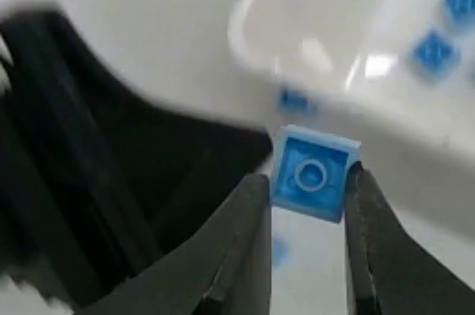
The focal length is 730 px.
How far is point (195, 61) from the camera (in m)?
0.34
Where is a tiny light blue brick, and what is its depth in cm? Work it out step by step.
Position in the image: (312, 171)
Endpoints: (302, 213), (322, 134)
Apparent size = √((322 - 302)² + (213 - 134)²) = 81 px
Physical size ≈ 1.6 cm
Distance from the camera = focal length × physical size / apparent size = 730 × 1.6 / 81 = 14.4 cm
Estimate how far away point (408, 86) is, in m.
0.31
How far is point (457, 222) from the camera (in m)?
0.29
